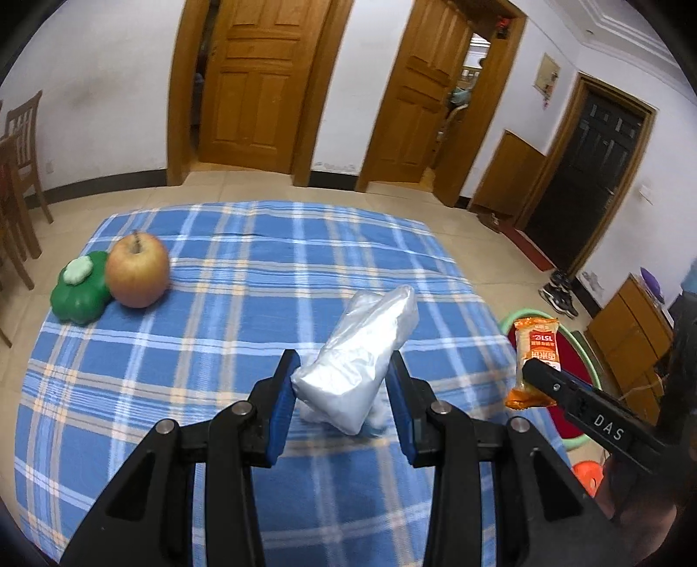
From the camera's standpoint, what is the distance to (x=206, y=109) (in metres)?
1.45

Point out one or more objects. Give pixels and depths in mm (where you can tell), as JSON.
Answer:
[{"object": "blue plaid table", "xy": [261, 261], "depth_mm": 286}, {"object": "crumpled clear plastic bag", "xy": [366, 349]}, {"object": "green toy", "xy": [80, 292]}, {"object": "apple", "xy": [137, 271], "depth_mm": 173}]

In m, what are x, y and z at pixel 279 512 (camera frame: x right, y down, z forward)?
(-0.042, 0.142, 0.123)

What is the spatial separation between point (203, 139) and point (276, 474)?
2205 millimetres

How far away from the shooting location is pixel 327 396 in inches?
3.89

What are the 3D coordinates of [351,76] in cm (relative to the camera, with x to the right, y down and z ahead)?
(3.9, -127.7, 125.0)

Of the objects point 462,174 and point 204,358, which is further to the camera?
point 462,174

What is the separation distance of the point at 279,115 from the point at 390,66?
82.2 centimetres

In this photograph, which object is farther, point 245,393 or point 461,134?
point 461,134

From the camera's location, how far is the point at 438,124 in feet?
6.64

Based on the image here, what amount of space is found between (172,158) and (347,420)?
1.85 m

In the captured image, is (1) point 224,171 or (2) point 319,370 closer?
(2) point 319,370

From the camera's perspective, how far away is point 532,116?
1590 millimetres

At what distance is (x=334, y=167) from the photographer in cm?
170.8

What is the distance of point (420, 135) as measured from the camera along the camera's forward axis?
2.03 meters

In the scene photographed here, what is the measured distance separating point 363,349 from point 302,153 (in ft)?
5.77

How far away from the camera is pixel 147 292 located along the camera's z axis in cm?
18.5

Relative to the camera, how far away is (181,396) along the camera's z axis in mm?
161
